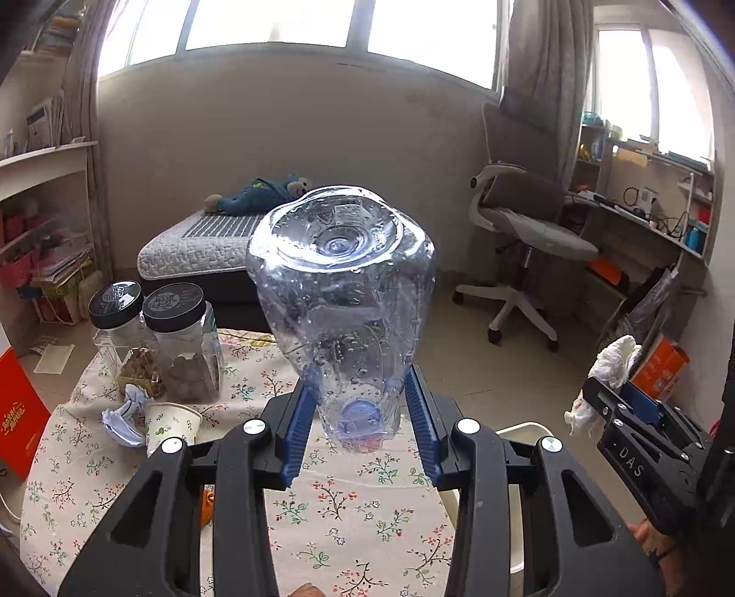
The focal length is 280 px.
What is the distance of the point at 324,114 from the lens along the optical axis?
0.96 m

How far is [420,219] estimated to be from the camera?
1.30 metres

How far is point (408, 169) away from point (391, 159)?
94 mm

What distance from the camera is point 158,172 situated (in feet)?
2.91

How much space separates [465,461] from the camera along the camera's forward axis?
68 millimetres

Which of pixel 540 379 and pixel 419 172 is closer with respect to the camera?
pixel 540 379

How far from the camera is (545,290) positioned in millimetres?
1329

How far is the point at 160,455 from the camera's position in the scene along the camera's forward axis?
0.06 meters

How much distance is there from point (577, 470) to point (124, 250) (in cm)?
155.5

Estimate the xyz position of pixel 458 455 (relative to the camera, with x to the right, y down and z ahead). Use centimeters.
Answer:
(2.8, 4.4, 7.0)

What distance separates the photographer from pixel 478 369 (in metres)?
0.92

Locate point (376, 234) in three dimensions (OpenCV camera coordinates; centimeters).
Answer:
(0.4, -2.0, 8.1)

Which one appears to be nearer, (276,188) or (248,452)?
(248,452)

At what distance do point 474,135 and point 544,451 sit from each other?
1448 millimetres

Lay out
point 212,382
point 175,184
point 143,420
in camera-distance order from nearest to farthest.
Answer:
point 143,420, point 212,382, point 175,184

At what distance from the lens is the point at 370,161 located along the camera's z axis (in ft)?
3.64

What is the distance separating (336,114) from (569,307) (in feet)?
5.20
